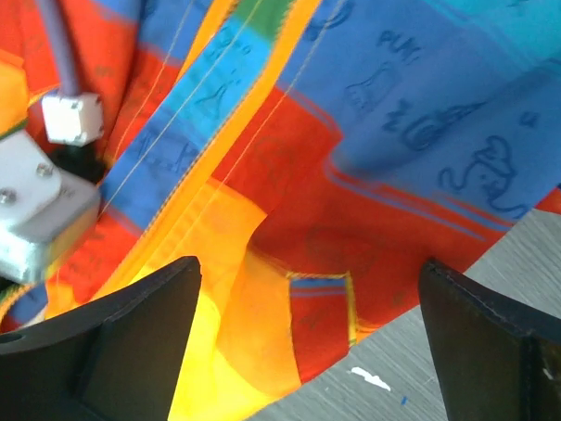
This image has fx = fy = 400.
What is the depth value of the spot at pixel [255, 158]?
It's roughly 172 millimetres from the lens.
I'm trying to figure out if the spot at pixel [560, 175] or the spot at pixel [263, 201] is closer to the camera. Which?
The spot at pixel [560, 175] is in front.
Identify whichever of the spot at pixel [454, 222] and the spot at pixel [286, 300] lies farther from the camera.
Farther: the spot at pixel [286, 300]
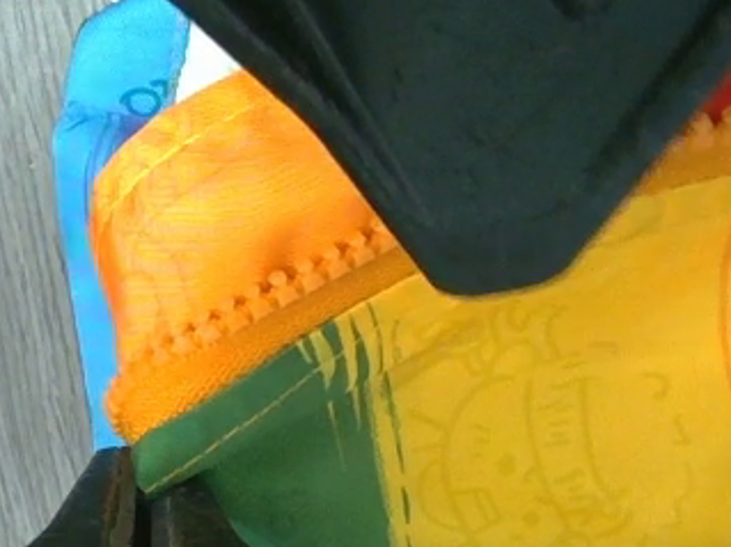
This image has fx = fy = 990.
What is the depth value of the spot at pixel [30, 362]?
It's roughly 193 millimetres from the lens.
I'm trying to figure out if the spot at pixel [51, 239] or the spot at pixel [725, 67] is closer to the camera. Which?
The spot at pixel [725, 67] is in front.
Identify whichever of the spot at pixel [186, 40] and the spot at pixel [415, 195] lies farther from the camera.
Farther: the spot at pixel [186, 40]
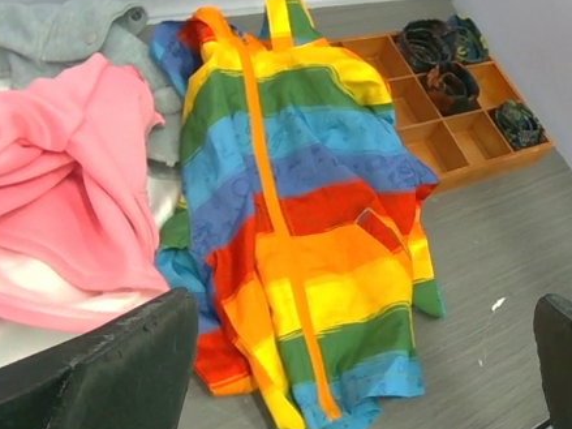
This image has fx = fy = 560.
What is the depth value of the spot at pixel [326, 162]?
It's roughly 671 millimetres from the lens.
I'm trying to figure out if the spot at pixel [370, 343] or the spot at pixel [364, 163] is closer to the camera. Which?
The spot at pixel [370, 343] is in front.
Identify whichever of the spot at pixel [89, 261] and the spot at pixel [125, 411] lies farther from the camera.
Farther: the spot at pixel [89, 261]
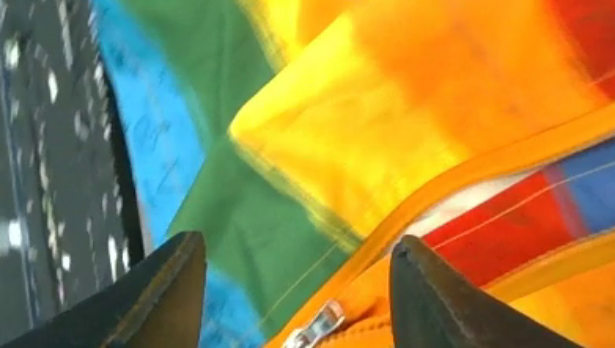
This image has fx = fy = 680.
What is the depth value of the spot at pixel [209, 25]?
It's roughly 283 millimetres from the lens.
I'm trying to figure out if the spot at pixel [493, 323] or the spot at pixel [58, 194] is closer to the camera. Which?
The spot at pixel [493, 323] is in front.
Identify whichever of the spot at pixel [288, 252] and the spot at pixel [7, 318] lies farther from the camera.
Farther: the spot at pixel [7, 318]
